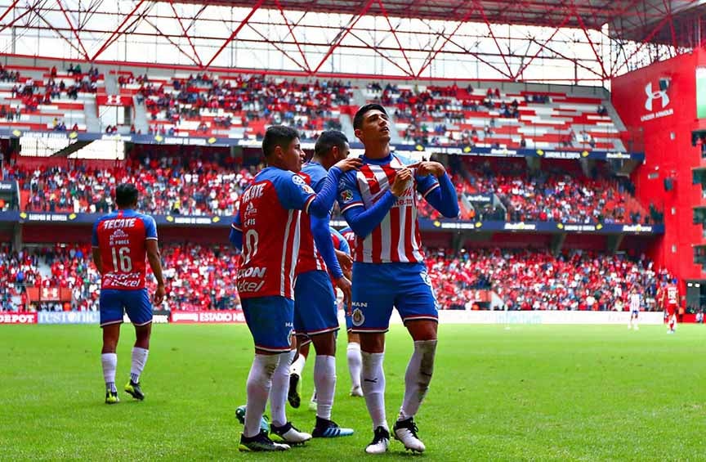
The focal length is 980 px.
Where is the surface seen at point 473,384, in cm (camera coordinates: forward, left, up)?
(1339, -164, -209)

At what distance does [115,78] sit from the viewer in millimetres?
59125

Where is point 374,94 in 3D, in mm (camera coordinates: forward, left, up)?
(62250, -1372, 8645)

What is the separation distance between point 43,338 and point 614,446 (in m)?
23.7

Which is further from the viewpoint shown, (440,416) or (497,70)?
(497,70)

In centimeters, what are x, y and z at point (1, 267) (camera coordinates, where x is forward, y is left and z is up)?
(4806, 1721, -180)

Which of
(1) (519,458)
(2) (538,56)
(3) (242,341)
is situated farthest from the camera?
(2) (538,56)

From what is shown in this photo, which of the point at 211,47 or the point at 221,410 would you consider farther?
the point at 211,47

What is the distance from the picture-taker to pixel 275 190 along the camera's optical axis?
7.55 m

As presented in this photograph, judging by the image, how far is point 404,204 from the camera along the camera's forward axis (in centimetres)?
765

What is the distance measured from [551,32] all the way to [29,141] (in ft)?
112

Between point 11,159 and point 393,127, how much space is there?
71.8 feet

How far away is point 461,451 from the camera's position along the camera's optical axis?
24.2 ft

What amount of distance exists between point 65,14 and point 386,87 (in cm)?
2044

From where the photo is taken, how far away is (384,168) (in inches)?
306

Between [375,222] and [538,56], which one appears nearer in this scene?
[375,222]

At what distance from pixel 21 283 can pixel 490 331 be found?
921 inches

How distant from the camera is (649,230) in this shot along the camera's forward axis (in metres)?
58.1

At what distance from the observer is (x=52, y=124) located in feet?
174

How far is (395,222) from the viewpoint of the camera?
762cm

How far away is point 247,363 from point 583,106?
2009 inches

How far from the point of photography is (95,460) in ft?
22.8

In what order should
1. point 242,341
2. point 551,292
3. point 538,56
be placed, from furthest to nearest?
point 538,56, point 551,292, point 242,341
